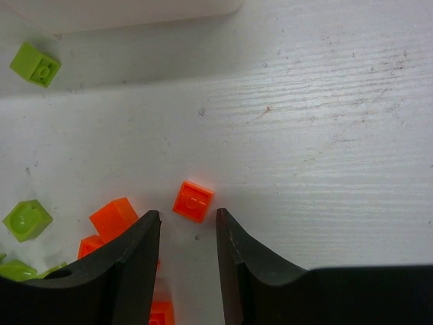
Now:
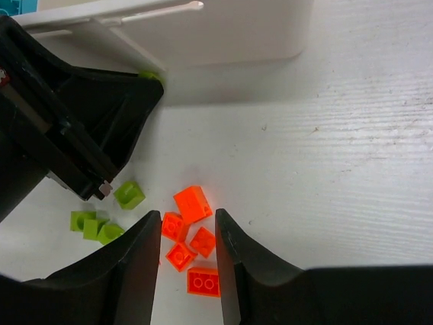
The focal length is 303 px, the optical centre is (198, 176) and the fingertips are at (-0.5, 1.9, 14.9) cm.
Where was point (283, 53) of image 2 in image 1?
[218, 9]
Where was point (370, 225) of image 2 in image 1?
[342, 224]
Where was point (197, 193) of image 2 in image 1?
[122, 208]
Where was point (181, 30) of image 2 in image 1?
out of view
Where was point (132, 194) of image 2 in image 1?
[32, 217]
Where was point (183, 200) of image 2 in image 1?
[104, 219]
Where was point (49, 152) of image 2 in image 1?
out of view
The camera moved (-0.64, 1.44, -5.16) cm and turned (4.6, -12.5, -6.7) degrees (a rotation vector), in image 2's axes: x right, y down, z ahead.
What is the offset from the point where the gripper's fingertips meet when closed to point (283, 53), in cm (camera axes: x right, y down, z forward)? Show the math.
In image 1: (218, 9)
Lens distortion: small, but the shift is too small to rely on once the turn is undone
Depth by eye ≈ 19.0 cm
Right of the camera = (x − centre x) × depth ÷ focal length = (283 − 198) × 19.0 ÷ 303 = 5.3 cm
Down from the camera = (y − centre y) × depth ÷ focal length = (53 − 176) × 19.0 ÷ 303 = -7.7 cm
From the fingertips = (right, down, depth) − fingertips = (5.3, -7.7, 19.0) − (-0.5, 1.9, 14.9) = (5.8, -9.6, 4.1) cm
Between the fingers? no
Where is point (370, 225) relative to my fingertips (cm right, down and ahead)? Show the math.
In image 1: (342, 224)
Lens distortion: small
Corrected for the turn = (342, 224) rotated by (-4.6, 12.5, 6.7) degrees = (428, 282)
Parallax in x = 428 − 370 = 58 px
Pixels from centre = 428 − 198 = 230 px
Depth = (focal length × move right − pixels from centre × move ahead) ÷ parallax = (303 × (-0.64) − 230 × (-5.16)) ÷ 58 = (-193.92 − (-1186.8)) ÷ 58 = 992.88 ÷ 58 = 17.1 cm
Right of the camera = (x − centre x) × depth ÷ focal length = (370 − 198) × 17.1 ÷ 303 = 9.7 cm
Down from the camera = (y − centre y) × depth ÷ focal length = (225 − 176) × 17.1 ÷ 303 = 2.8 cm
From the fingertips = (right, down, depth) − fingertips = (9.7, 2.8, 17.1) − (-0.5, 1.9, 14.9) = (10.2, 0.9, 2.2) cm
Between the fingers? no
